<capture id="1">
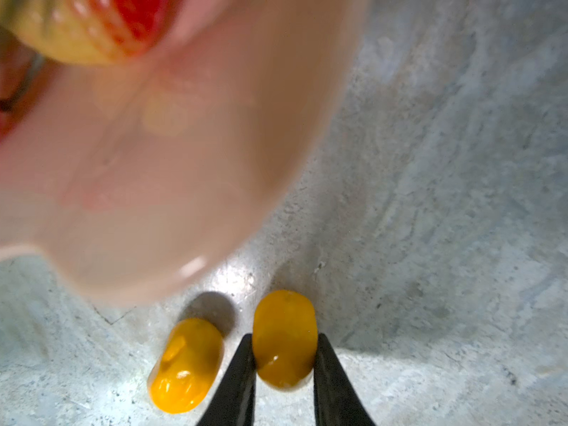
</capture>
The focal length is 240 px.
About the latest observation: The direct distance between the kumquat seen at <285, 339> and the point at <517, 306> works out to 8.7cm.
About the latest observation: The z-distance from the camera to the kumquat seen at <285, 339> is 7.9cm.
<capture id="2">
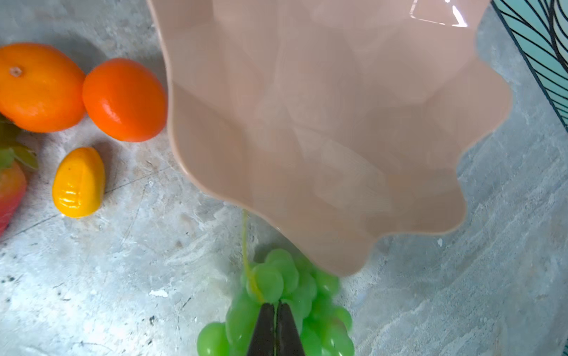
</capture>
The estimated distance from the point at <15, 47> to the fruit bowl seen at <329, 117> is 19.1cm.
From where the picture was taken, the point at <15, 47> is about 11.0cm away.
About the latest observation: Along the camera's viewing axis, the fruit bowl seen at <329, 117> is 20.2cm out.
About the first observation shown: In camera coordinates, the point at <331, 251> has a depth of 9.2cm.
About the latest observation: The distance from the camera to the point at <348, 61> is 20.9cm.
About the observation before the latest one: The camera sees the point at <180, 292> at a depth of 10.3cm.
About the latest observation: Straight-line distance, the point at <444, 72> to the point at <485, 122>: 4.9cm.
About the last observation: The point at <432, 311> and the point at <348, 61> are 25.4cm apart.
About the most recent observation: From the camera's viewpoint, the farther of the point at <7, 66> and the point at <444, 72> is the point at <444, 72>.
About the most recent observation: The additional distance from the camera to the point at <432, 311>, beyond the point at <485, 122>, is 7.1cm.
